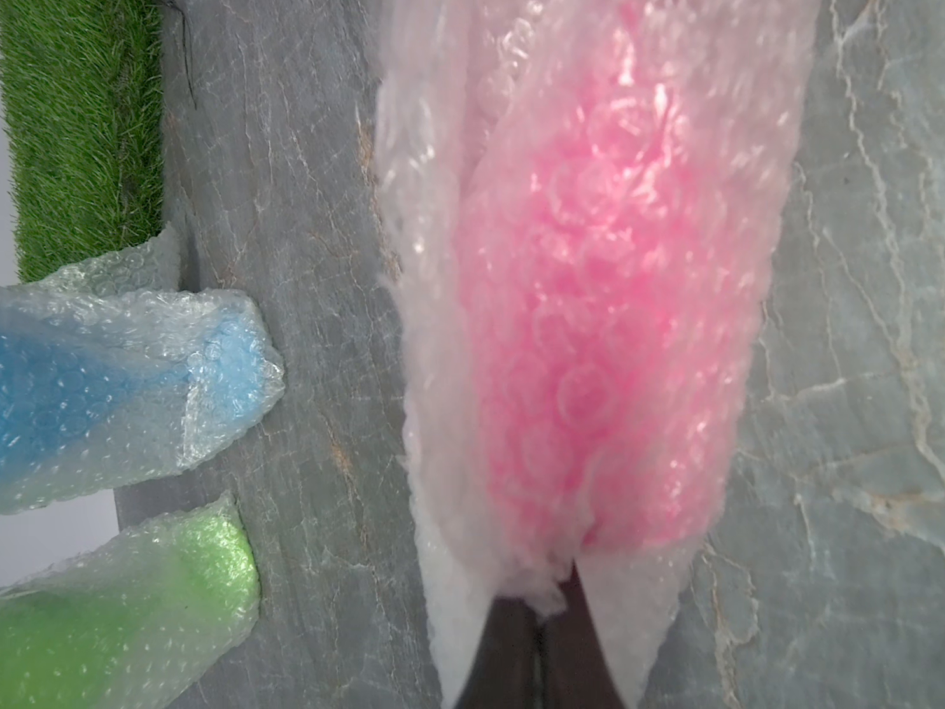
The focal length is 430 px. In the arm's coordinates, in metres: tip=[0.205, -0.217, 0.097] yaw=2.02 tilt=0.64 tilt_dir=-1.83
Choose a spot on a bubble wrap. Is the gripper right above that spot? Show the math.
Bubble wrap: pixel (76, 394)
Spot straight below the gripper: (637, 443)
Offset right in the image ~ -0.246 m
Offset up in the image ~ 0.011 m
Image right, in the arm's axes = (cos(yaw), sin(yaw)) = (cos(2.02), sin(2.02)) = (-0.434, 0.901)
Image up, in the arm's axes = (-sin(yaw), cos(yaw)) = (-0.901, -0.434)
Move = offset right * image right + offset up * image up = -0.246 * (-0.434, 0.901) + 0.011 * (-0.901, -0.434) = (0.097, -0.226) m
Target = tip + move = (0.205, -0.217) + (0.097, -0.226) = (0.302, -0.443) m
Length of the move = sqrt(0.097**2 + (-0.226)**2) = 0.246 m
Lined up (within 0.02 m)? 0.246 >= 0.02, so no
